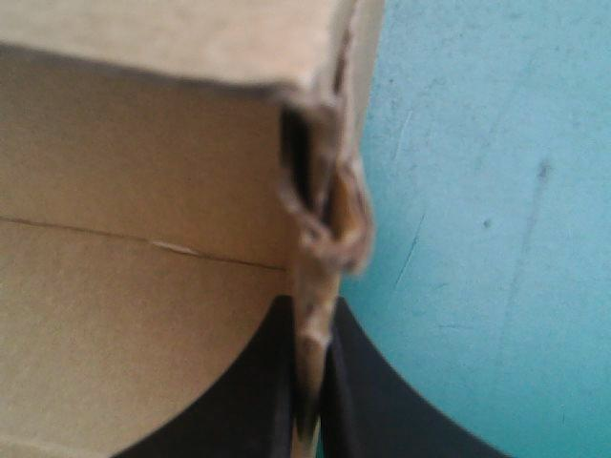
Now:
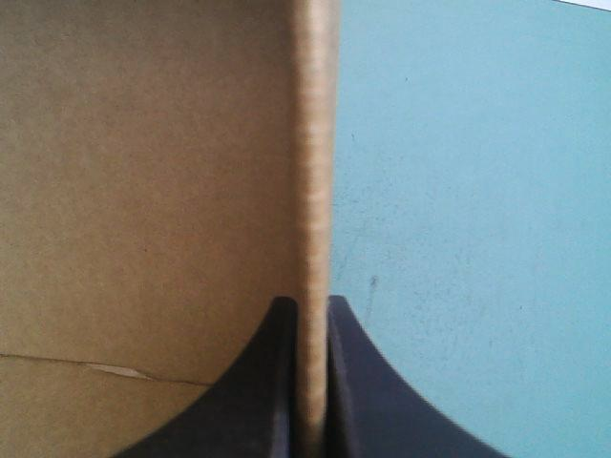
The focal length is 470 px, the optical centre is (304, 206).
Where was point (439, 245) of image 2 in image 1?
out of view
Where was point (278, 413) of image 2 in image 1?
on the gripper
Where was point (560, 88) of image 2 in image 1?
out of view
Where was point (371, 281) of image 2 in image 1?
[540, 172]
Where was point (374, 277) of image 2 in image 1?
[546, 165]
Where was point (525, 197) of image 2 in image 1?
out of view
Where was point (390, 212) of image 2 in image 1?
[588, 35]
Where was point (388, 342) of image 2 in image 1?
[563, 278]
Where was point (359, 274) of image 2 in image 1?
[516, 160]
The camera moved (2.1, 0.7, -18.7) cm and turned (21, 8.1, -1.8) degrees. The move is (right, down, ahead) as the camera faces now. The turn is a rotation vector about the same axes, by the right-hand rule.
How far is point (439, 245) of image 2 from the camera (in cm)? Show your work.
In image 1: out of view, so can't triangulate
Estimated depth: about 43.7 cm
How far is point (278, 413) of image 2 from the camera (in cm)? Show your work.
In image 1: it moves with the camera, so can't triangulate
Estimated depth: about 7.1 cm
